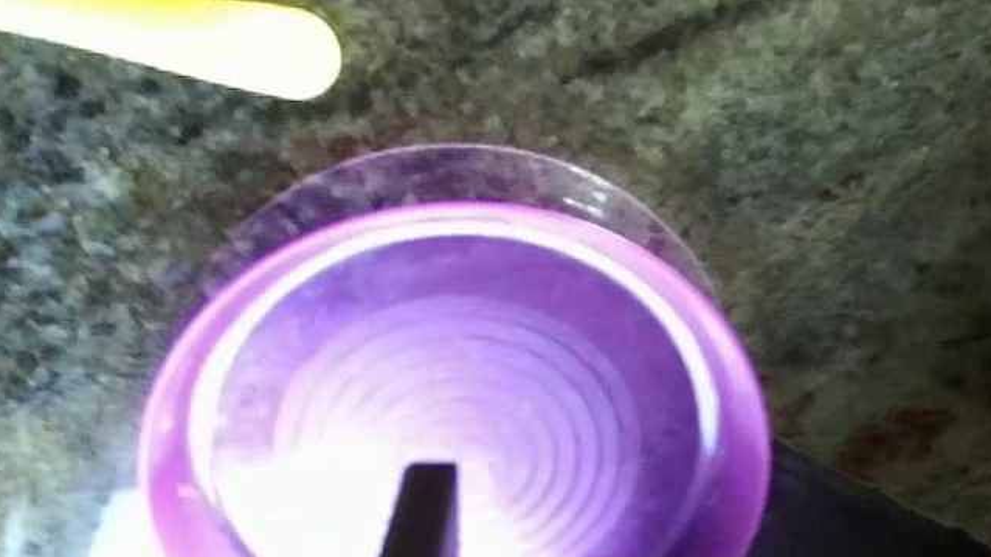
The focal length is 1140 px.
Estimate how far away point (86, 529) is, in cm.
35.9
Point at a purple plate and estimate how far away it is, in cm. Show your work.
Pixel: (466, 331)
Edges: (148, 403), (768, 469)
Size in pixels = sqrt((768 - 148)^2 + (469 - 403)^2) = 624 px
Actual size: about 18.2 cm
Depth = focal length * actual size / size in pixels = 1140 * 18.2 / 624 = 33.2 cm
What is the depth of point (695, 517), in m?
0.370
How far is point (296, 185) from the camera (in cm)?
30.7
